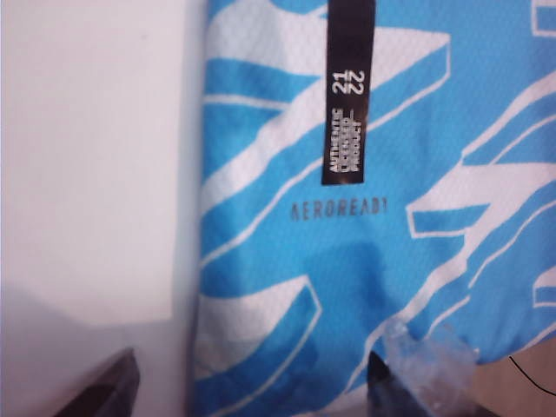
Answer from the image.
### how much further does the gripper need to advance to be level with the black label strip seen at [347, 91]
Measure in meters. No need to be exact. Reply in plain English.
The black label strip seen at [347, 91] lies ahead of the gripper tips, along the gripper axis, by 0.05 m.

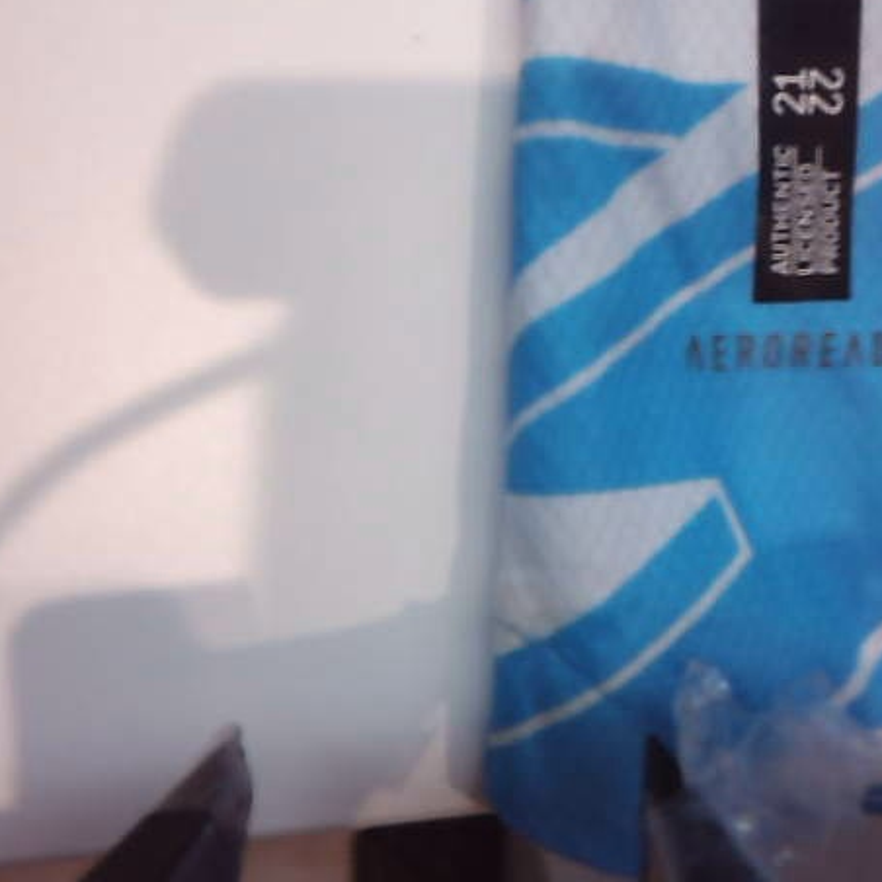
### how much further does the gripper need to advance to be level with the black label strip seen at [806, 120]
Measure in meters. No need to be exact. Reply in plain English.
The black label strip seen at [806, 120] lies ahead of the gripper tips, along the gripper axis, by 0.07 m.

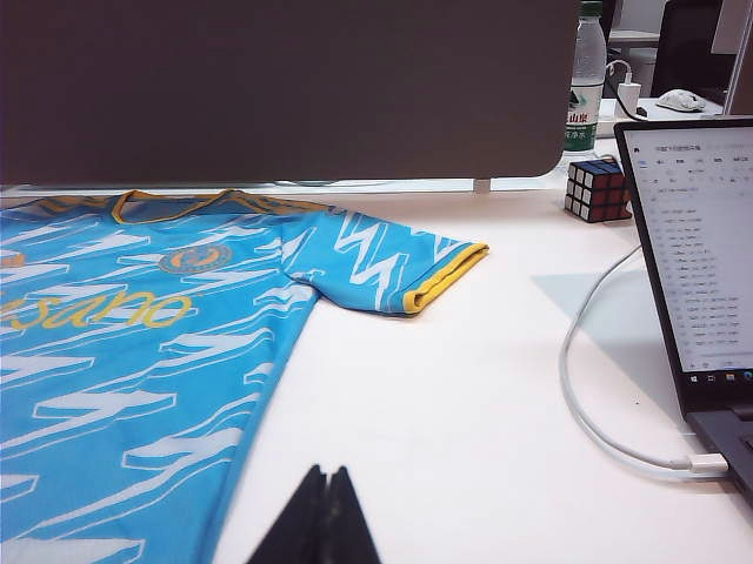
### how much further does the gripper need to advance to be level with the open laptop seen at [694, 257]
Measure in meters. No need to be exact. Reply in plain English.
The open laptop seen at [694, 257] lies ahead of the gripper tips, along the gripper axis, by 0.24 m.

